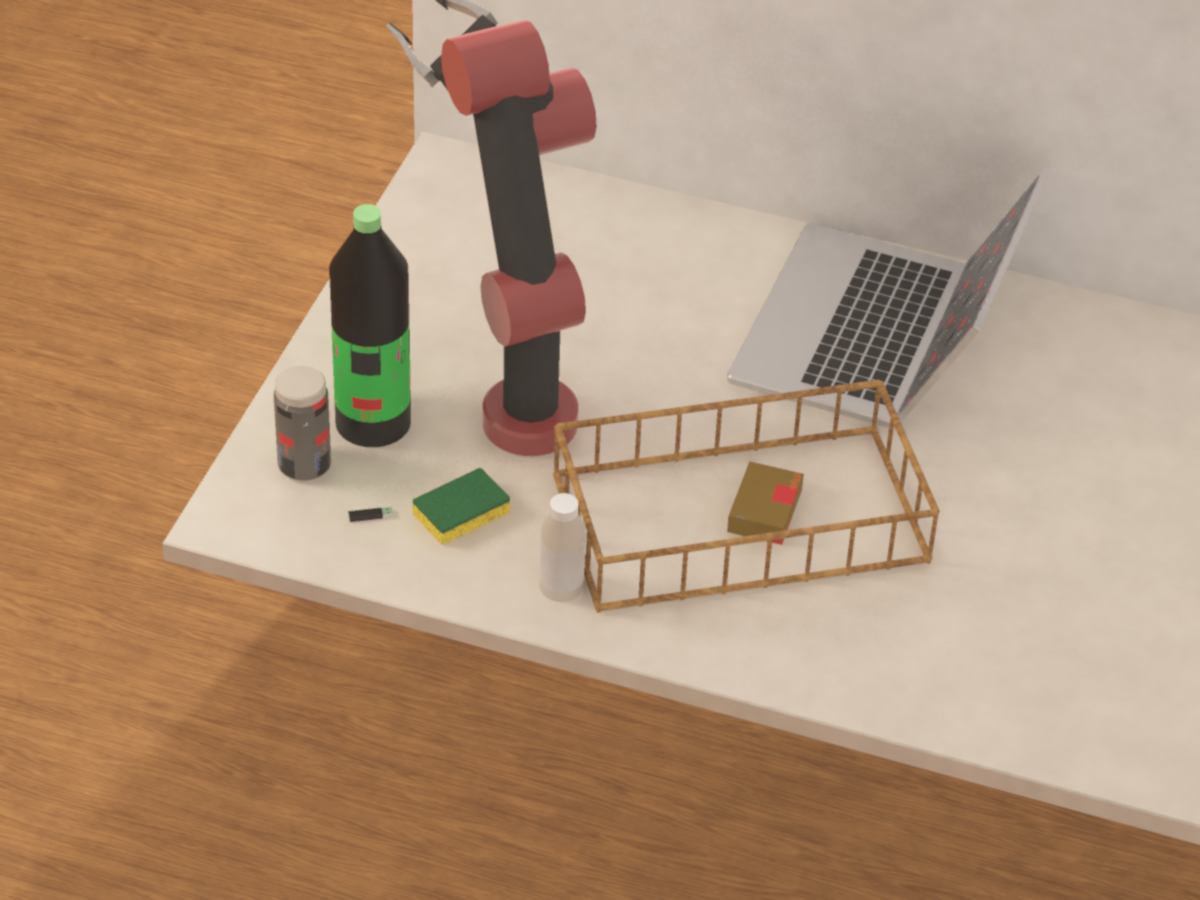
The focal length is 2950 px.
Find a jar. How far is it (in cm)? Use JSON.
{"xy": [302, 423], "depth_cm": 328.1}
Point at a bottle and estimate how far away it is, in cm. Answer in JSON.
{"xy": [562, 550], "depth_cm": 317.1}
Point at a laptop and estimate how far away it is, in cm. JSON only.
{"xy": [873, 315], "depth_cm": 356.8}
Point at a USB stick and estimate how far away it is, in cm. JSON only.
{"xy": [370, 514], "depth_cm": 330.5}
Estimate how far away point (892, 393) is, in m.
3.469
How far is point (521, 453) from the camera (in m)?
3.384
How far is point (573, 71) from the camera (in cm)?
325.1
